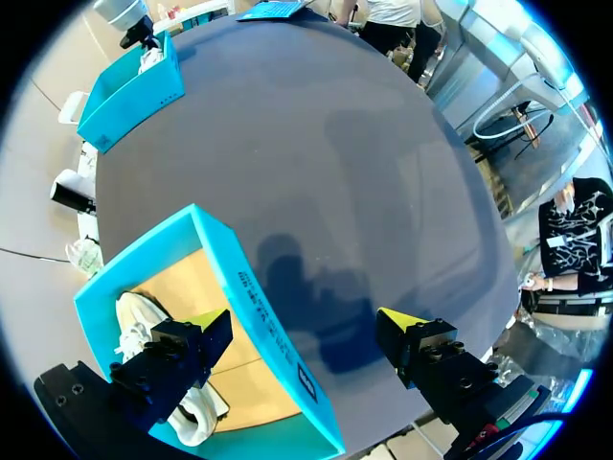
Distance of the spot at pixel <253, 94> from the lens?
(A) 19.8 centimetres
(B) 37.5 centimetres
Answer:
B
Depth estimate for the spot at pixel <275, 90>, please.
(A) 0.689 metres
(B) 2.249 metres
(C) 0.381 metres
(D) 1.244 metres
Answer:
C
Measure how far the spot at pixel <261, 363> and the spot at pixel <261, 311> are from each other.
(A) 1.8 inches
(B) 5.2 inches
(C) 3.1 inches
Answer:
B
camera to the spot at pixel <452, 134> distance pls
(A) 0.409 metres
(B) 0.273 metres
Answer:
A
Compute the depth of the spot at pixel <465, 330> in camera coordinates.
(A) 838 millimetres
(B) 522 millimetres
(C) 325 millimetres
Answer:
C
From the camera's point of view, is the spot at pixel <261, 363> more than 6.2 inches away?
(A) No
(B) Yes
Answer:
B
